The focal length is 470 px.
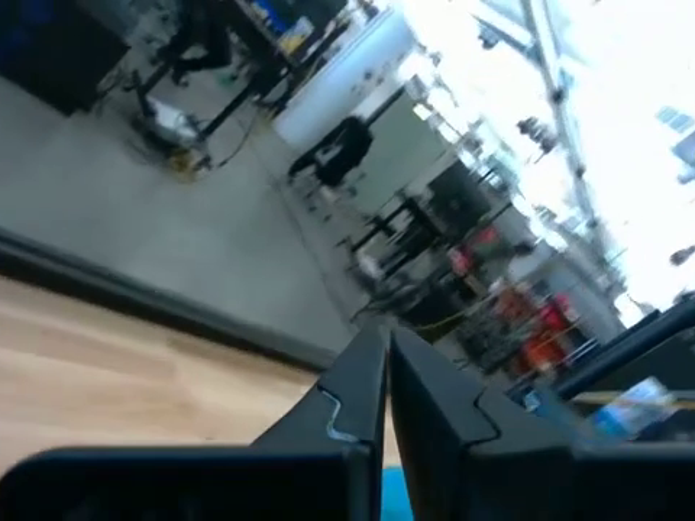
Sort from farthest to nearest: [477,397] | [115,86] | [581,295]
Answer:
1. [581,295]
2. [115,86]
3. [477,397]

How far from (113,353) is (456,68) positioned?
390.4 cm

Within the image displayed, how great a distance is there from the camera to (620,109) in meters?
3.216

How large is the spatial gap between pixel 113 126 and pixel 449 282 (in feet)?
7.817

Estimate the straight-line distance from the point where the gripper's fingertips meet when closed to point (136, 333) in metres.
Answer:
0.240

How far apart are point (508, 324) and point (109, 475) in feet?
12.160

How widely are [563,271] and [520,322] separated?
50.4cm

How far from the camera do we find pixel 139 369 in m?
0.275

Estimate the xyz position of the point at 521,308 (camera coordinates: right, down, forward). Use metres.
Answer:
(1.300, 0.363, 3.496)

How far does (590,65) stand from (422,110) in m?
1.204

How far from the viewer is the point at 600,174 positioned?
3.584 meters

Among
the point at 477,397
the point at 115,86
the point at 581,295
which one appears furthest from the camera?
the point at 581,295

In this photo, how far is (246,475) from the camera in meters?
0.035

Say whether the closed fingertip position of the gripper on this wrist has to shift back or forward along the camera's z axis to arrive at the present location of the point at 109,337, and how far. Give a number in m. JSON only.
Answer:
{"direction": "forward", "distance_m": 0.165}

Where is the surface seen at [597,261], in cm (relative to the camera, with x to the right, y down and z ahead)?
(193.0, 0.7, 362.1)

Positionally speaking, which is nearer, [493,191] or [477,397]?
[477,397]

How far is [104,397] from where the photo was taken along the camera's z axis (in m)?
0.245

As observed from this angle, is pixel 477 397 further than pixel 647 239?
No

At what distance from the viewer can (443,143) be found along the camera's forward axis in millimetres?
3710

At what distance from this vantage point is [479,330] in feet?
11.632

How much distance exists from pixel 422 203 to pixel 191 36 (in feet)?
6.317

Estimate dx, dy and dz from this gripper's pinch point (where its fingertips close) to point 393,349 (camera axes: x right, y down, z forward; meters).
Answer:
(0.000, -0.003, -0.016)

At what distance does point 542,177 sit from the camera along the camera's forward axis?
12.140 feet

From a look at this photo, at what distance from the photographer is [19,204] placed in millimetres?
1539

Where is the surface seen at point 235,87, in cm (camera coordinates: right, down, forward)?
(-74.3, -114.2, 309.6)

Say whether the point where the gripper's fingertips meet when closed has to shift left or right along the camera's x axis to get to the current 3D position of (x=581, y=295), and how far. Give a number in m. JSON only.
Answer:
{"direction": "right", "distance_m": 1.715}
